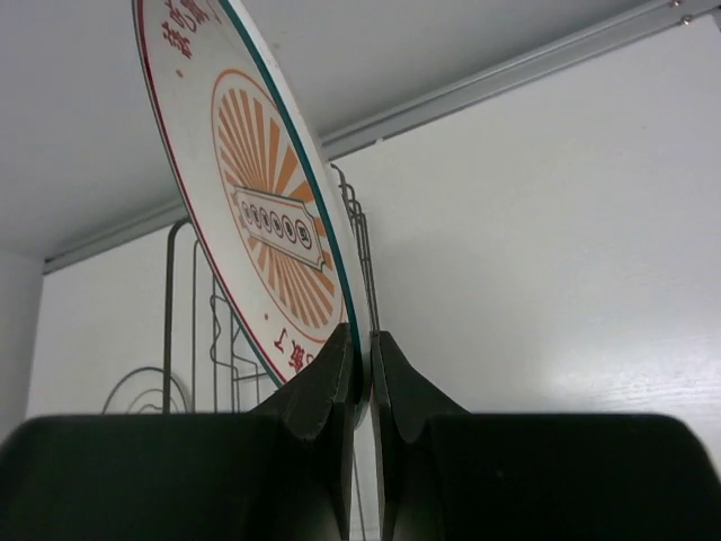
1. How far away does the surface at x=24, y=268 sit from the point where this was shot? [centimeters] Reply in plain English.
The estimated depth of the surface at x=24, y=268 from the camera is 89.1 cm.
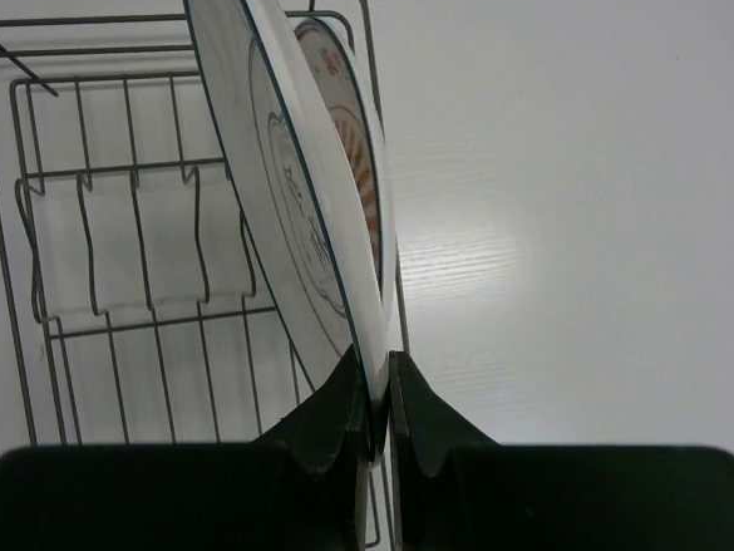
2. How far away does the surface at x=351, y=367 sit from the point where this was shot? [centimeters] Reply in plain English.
The estimated depth of the surface at x=351, y=367 from the camera is 12.1 cm.
